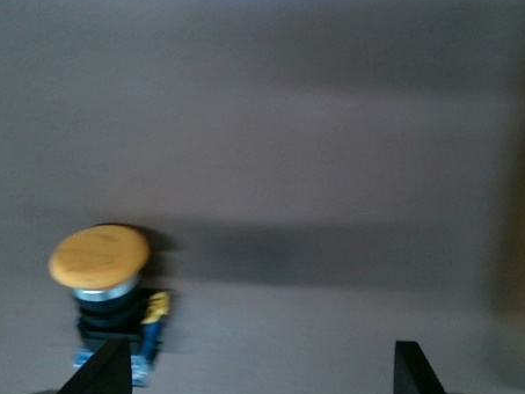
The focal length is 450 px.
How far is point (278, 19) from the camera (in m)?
0.161
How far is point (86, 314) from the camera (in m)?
0.195
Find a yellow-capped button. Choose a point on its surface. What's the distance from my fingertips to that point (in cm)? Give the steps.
Where the fingertips would meet: pixel (267, 352), depth ≈ 16.4 cm
Yellow-capped button: pixel (97, 257), depth ≈ 18.6 cm
Ahead = object depth − fingertip depth = 18.6 − 16.4 = 2.2 cm
Right of the fingertips ≈ -7.2 cm
Down from the fingertips ≈ -3.1 cm
Straight-line distance = √(ahead² + right² + down²) = √(2.2² + (-7.2)² + (-3.1)²) = 8.1 cm
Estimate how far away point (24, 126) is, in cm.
18.4
